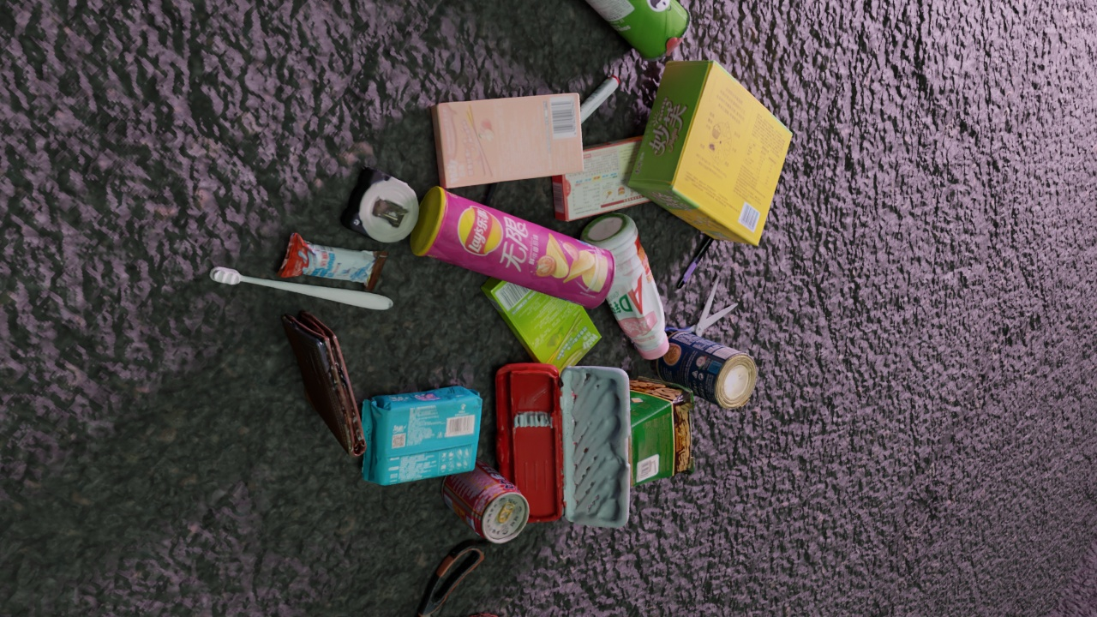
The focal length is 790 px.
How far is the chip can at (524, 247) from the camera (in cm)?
82.2
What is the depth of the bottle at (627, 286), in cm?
96.0
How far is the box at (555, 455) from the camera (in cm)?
91.8
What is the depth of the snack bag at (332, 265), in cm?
75.9
